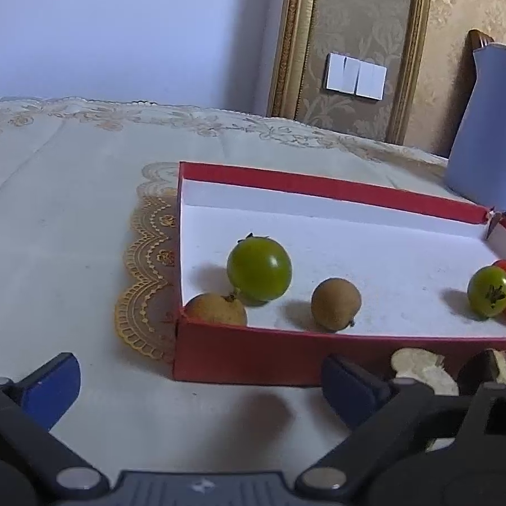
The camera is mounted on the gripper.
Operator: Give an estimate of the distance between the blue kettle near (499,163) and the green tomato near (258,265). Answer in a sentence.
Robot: A string stretched from the blue kettle near (499,163) to the green tomato near (258,265) would measure 18 inches.
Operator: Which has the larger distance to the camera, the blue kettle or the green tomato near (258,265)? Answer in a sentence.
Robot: Between the blue kettle and the green tomato near (258,265), the more distant from the lens is the blue kettle.
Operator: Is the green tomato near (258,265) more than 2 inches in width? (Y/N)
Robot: N
